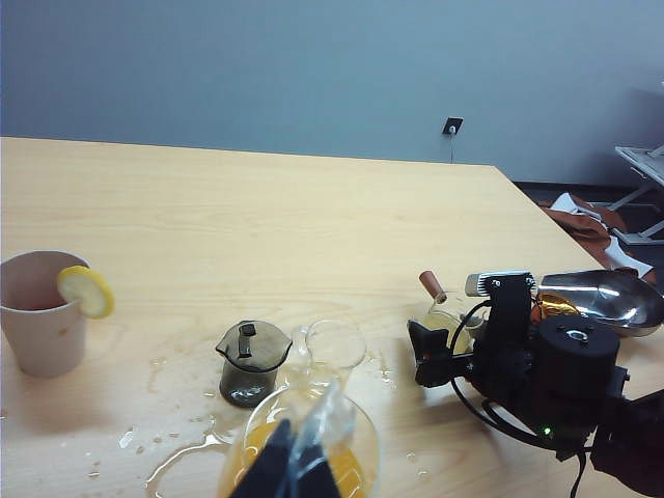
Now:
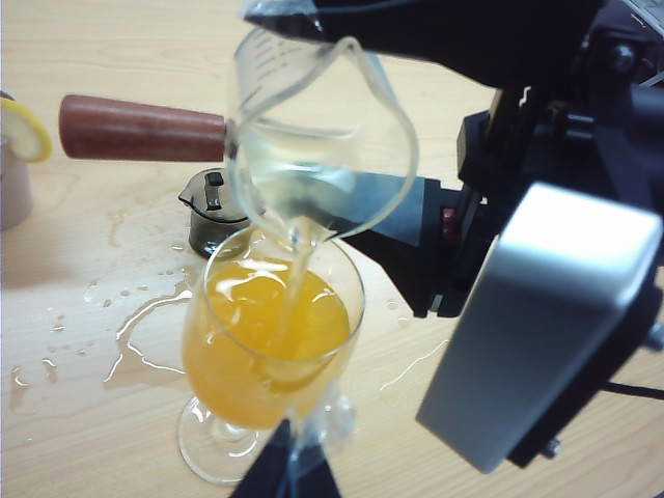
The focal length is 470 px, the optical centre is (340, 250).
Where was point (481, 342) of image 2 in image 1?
moved
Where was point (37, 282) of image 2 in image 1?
[79, 428]
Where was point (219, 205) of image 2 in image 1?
[249, 353]
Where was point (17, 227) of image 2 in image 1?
[67, 374]
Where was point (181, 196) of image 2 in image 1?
[217, 347]
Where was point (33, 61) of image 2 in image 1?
[99, 225]
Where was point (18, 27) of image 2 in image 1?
[89, 196]
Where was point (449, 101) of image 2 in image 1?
[461, 253]
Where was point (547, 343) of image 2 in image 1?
moved
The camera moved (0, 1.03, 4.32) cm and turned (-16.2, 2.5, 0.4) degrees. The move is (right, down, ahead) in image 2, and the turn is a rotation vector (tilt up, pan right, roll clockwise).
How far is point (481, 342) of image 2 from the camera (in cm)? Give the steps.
In image 1: it moved, so can't triangulate
Estimated depth ≈ 8.4 cm
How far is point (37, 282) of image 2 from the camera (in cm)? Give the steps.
In image 1: (79, 428)
Lens distortion: small
Without the rotation = (79, 428) rotated by (16.2, -2.5, -0.4) degrees = (70, 292)
Shift in x = 70 − 37 = 33 px
Pixels from centre = 70 − 340 = -270 px
Depth = (focal length × move right − pixels from centre × move ahead) / shift = (470 × 0 − (-270) × 4.32) / 33 = (0 − (-1166.4)) / 33 = 1166.4 / 33 = 35.3 cm
